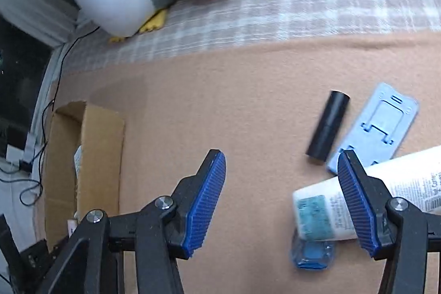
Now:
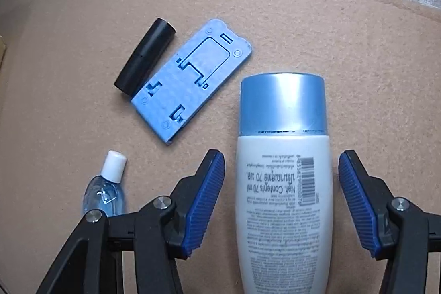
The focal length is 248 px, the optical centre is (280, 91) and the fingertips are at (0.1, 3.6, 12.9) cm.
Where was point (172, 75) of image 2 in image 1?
[360, 138]
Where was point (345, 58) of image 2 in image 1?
out of view
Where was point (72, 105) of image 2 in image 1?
[248, 176]
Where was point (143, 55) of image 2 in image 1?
[329, 124]
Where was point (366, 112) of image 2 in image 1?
out of view
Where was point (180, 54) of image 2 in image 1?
[362, 118]
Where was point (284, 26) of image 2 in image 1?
[433, 80]
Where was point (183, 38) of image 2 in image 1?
[356, 103]
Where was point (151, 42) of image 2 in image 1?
[334, 112]
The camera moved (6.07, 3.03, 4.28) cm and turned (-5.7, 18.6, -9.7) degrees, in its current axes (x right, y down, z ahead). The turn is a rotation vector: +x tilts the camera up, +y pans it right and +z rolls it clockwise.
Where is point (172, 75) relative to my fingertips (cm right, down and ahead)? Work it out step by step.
Same point in image 1: (360, 138)
Lens distortion: too large to triangulate
Estimated depth ~ 13.9 cm
Right of the camera ~ -6.5 cm
Down from the camera ~ -1.0 cm
From the fingertips = (right, down, depth) - fingertips = (-6.5, -1.0, 13.9) - (0.1, 3.6, 12.9) = (-6.6, -4.6, 1.0) cm
Would closing now pinch that exact spot? no
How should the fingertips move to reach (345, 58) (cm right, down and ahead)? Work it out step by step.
Same point in image 1: out of view, so can't triangulate
Estimated depth ~ 15.0 cm
Right of the camera = (x - centre x) * depth / focal length = (345 - 280) * 15.0 / 248 = 3.9 cm
Down from the camera = (y - centre y) * depth / focal length = (58 - 91) * 15.0 / 248 = -2.0 cm
From the fingertips = (right, down, depth) - fingertips = (3.9, -2.0, 15.0) - (0.1, 3.6, 12.9) = (3.8, -5.6, 2.1) cm
Would closing now pinch that exact spot? no
